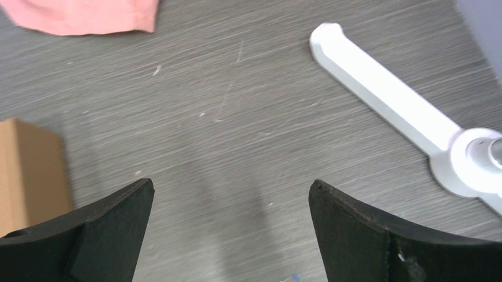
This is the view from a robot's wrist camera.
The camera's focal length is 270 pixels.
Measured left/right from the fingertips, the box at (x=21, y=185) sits 17 centimeters to the left.
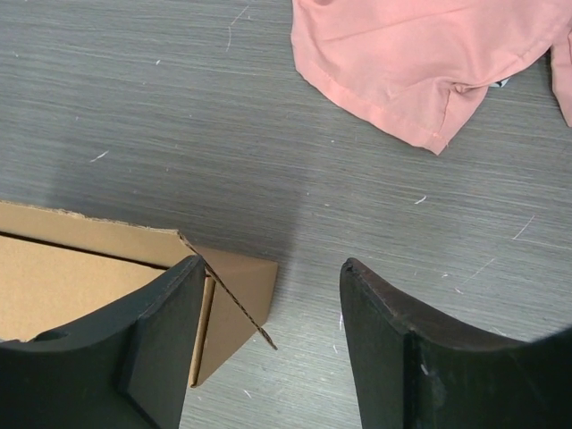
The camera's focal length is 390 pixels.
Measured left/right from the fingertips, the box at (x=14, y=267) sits 15 centimeters to the left.
